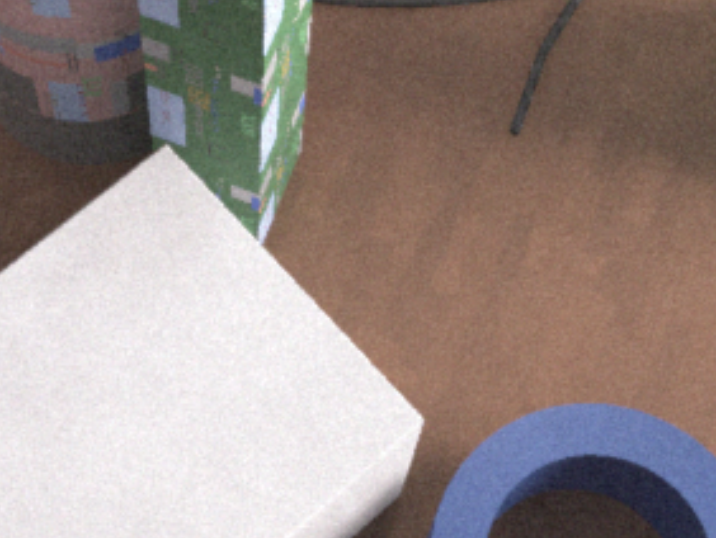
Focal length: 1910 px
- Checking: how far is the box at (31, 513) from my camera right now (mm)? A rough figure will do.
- 579 mm
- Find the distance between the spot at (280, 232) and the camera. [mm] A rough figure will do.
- 722 mm
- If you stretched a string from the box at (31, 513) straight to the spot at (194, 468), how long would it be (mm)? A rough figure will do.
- 51 mm
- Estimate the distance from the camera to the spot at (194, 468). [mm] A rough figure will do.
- 587 mm
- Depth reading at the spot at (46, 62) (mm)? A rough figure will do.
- 646 mm
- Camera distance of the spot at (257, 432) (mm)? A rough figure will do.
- 592 mm
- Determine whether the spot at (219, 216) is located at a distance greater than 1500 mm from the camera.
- no
